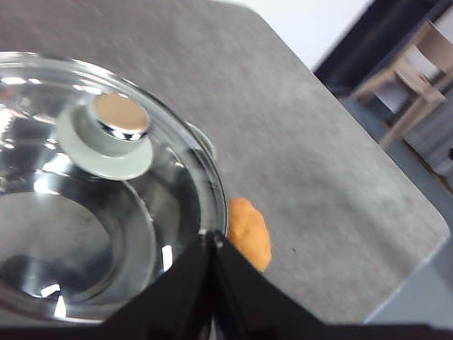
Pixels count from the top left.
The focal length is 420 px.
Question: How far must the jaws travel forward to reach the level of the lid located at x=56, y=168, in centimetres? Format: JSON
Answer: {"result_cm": 26.8}

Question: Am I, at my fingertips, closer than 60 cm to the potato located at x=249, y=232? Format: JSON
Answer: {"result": true}

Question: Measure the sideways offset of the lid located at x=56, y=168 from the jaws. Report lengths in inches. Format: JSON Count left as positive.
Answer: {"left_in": 5.9}

